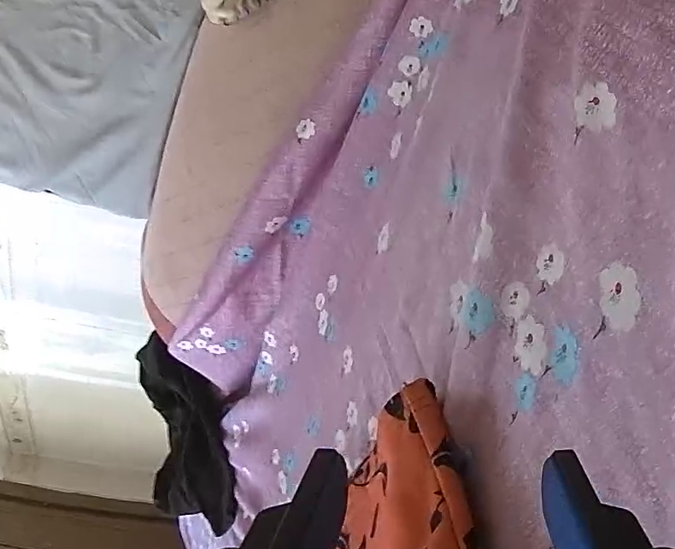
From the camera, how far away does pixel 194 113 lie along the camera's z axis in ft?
1.90

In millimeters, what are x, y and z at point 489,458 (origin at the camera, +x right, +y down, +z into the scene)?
(71, 88, 231)

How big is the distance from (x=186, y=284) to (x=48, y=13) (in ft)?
1.41

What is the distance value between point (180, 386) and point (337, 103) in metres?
0.53

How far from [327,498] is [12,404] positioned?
1.39m

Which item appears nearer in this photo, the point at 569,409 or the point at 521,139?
the point at 569,409

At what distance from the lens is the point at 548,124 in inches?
9.08

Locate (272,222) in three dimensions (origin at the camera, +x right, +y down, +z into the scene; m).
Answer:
(-0.071, -0.055, 0.559)

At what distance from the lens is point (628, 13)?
18.8 centimetres

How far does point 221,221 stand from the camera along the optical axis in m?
0.59

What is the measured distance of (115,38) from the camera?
59.0cm

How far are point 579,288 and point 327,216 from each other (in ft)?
1.08

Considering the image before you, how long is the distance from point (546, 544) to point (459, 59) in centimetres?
30.1

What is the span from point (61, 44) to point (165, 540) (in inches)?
49.48

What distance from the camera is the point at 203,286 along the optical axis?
636mm

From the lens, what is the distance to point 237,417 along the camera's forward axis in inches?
27.30

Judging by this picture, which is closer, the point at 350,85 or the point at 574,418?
the point at 574,418

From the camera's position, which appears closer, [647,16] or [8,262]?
[647,16]

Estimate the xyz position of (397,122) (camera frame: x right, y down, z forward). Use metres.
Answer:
(0.046, -0.123, 0.411)

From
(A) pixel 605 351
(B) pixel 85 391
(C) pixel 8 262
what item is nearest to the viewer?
(A) pixel 605 351

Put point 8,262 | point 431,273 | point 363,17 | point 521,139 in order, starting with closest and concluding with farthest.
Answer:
1. point 521,139
2. point 431,273
3. point 363,17
4. point 8,262

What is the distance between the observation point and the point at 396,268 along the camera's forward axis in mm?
362

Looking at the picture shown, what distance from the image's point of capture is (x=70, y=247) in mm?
913
